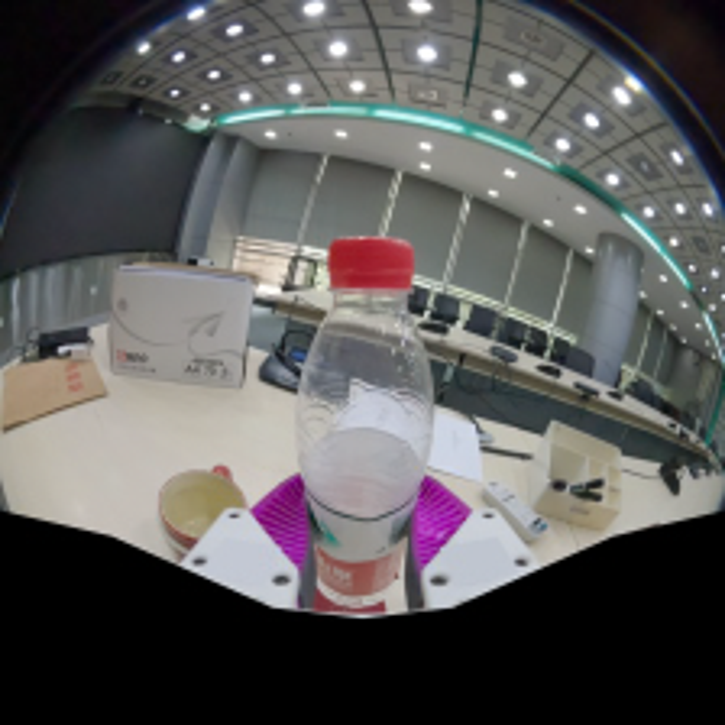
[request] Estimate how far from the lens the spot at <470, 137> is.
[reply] 2.33 m
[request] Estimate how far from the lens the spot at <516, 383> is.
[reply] 1.59 m
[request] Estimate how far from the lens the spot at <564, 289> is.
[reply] 4.78 m
